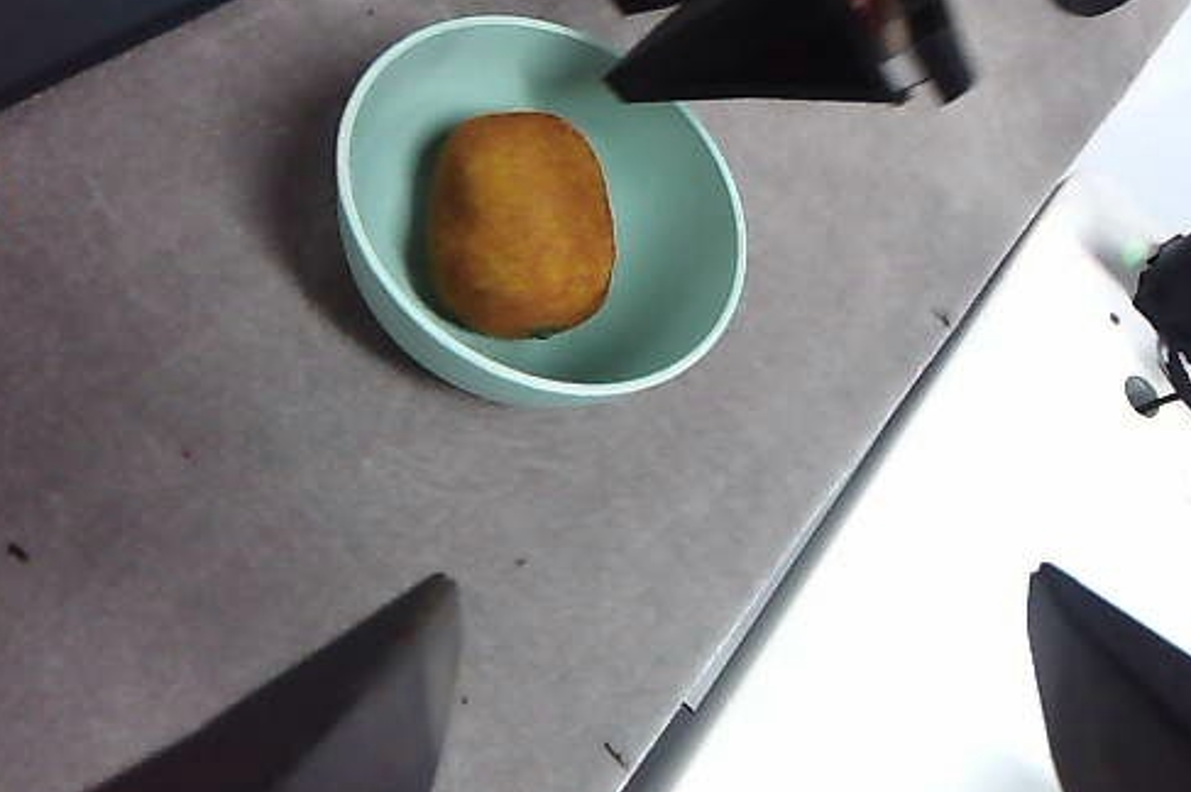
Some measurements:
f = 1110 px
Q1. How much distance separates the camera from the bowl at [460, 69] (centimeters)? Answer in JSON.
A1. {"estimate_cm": 32.9}

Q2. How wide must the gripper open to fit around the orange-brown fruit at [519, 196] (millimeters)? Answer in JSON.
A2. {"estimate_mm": 53}

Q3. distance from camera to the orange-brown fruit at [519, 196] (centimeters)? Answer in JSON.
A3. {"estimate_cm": 31.7}

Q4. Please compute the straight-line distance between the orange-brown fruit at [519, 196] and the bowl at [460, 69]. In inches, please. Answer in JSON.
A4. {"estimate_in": 1.8}

